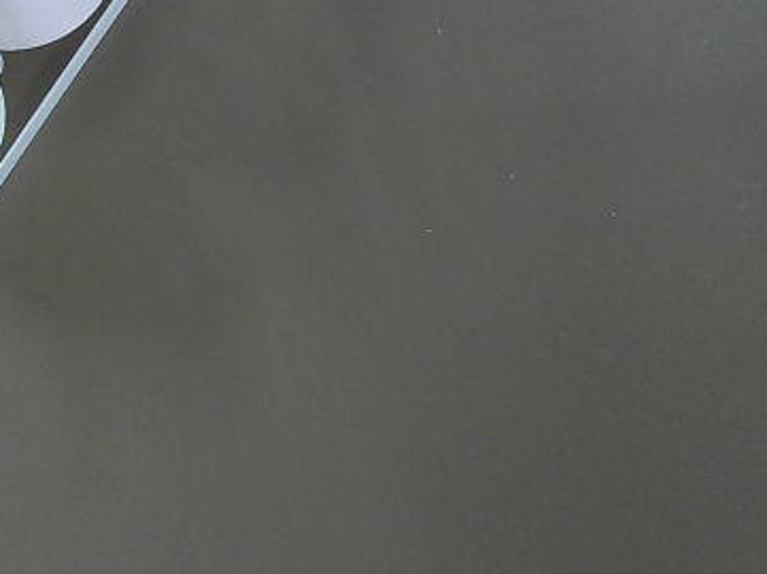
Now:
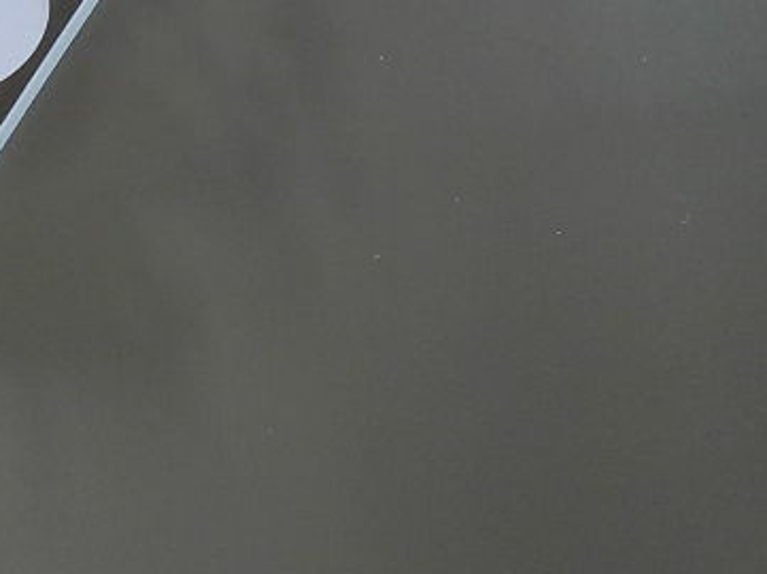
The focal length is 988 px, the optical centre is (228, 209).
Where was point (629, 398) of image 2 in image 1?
[679, 382]
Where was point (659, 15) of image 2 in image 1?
out of view
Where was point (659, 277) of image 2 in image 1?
[713, 262]
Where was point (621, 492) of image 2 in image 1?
[667, 476]
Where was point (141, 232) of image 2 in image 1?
[191, 197]
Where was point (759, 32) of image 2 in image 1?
out of view
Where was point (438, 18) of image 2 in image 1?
out of view
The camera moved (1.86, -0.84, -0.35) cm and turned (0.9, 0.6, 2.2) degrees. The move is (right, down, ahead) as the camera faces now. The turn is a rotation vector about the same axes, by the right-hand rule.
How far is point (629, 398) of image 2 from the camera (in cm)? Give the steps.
In image 1: (679, 382)
Lens distortion: small
Corrected for the turn = (679, 382) rotated by (-0.9, -0.6, -2.2) degrees = (674, 380)
Shift in x = 674 - 629 = 45 px
Pixels from centre = 674 - 228 = 446 px
Depth = (focal length · move right - pixels from centre · move ahead) / shift = (988 · 1.86 - 446 · (-0.35)) / 45 = (1837.68 - (-156.1)) / 45 = 1993.78 / 45 = 44.3 cm
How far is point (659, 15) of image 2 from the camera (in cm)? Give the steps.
In image 1: out of view, so can't triangulate
Estimated depth ≈ 47.5 cm
